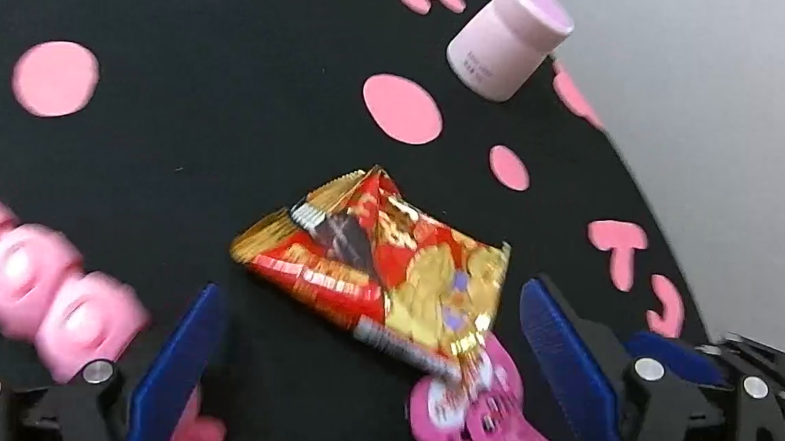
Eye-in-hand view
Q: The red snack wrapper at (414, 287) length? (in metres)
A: Probably 0.081m.
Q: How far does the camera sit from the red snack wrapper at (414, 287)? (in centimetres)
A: 13.4cm from the camera.
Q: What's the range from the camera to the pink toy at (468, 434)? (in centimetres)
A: Roughly 12.4cm.
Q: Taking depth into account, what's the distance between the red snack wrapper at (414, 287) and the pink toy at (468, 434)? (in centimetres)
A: 5.7cm or so.
